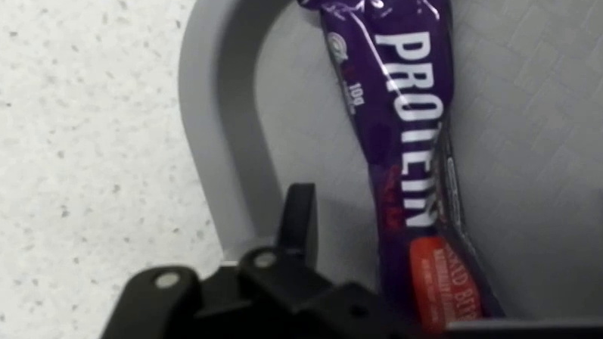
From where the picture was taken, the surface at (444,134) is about 16 centimetres away.
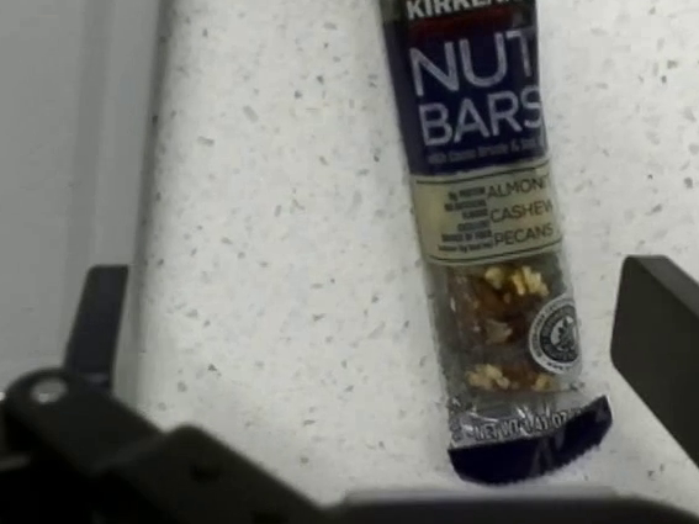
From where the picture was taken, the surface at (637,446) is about 27 centimetres away.
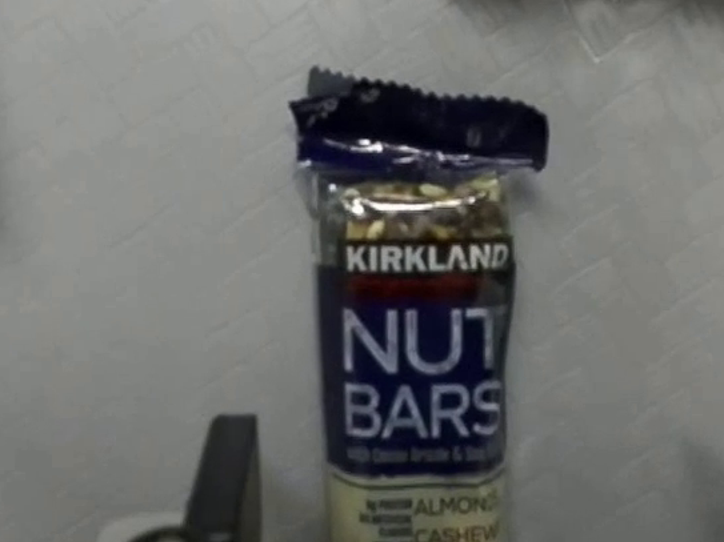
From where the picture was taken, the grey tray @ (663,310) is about 20 centimetres away.
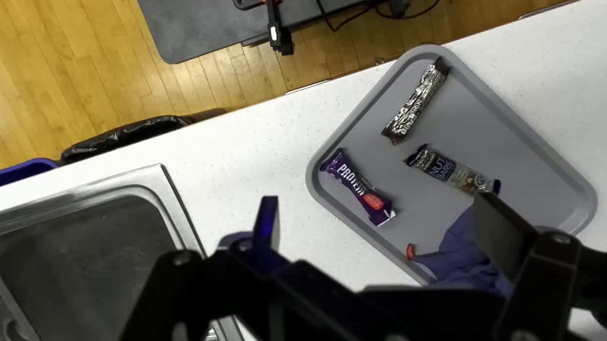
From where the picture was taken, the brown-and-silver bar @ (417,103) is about 53 centimetres away.
